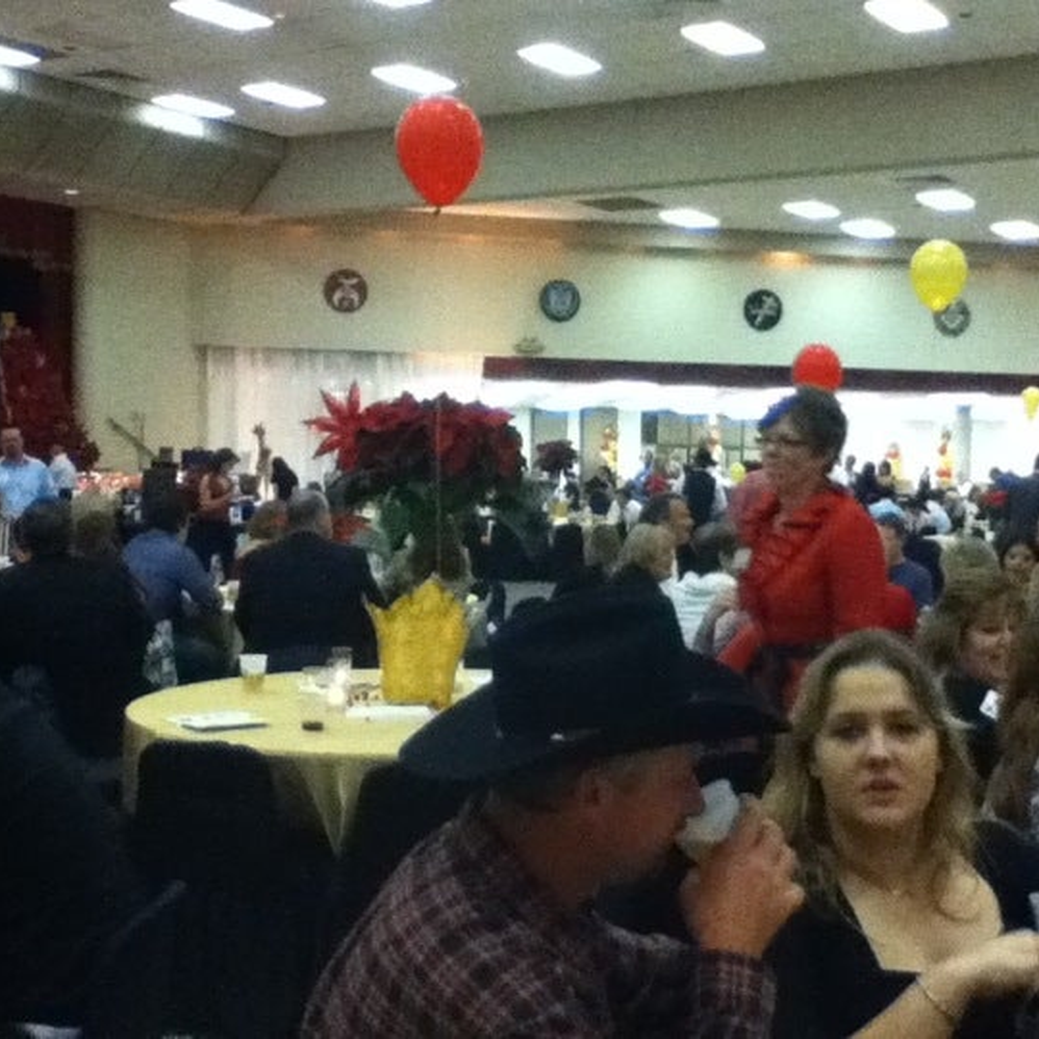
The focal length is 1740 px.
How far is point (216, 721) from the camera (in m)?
4.918
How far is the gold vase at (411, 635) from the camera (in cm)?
510.5
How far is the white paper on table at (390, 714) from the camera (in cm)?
510.2
